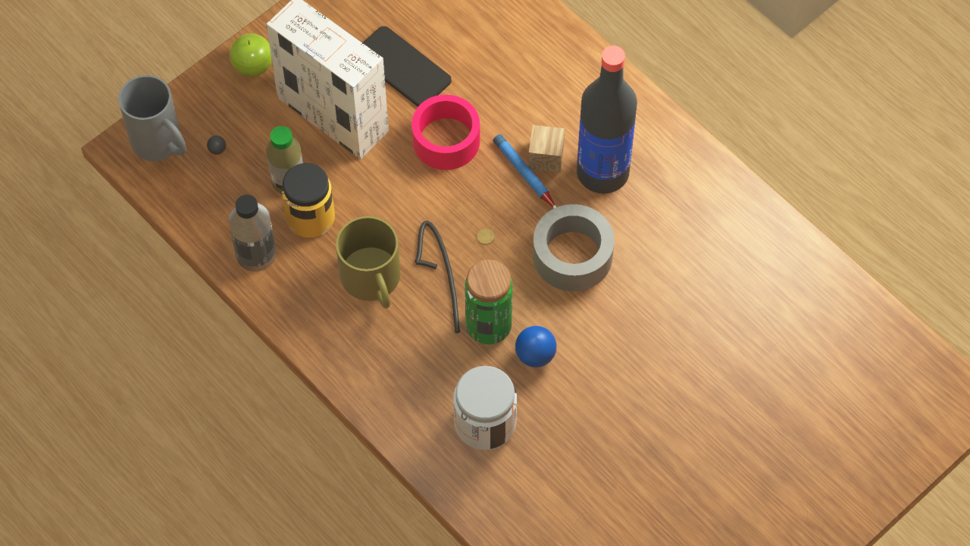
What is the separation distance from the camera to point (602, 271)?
3103mm

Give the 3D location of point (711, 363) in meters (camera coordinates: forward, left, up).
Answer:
(3.071, -0.311, -0.124)

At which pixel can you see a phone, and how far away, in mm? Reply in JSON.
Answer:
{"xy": [407, 67], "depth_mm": 3284}

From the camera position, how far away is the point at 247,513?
150.90 inches

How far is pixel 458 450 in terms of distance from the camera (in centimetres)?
301.2

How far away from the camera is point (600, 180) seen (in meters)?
3.16

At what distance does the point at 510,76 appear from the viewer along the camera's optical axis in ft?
10.78

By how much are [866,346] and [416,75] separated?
761mm

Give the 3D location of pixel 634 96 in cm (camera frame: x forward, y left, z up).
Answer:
(304.1, -20.3, 23.9)

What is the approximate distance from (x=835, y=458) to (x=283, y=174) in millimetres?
857

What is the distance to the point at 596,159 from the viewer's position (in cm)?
311.5

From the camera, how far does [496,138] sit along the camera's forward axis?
322.0 cm

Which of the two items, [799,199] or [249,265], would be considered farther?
[799,199]

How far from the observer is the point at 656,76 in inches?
166.85

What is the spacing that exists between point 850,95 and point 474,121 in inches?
49.13

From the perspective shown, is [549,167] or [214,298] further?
[214,298]

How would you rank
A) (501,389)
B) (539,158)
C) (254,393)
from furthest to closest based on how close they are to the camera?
(254,393), (539,158), (501,389)

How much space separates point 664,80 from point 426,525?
3.274 ft
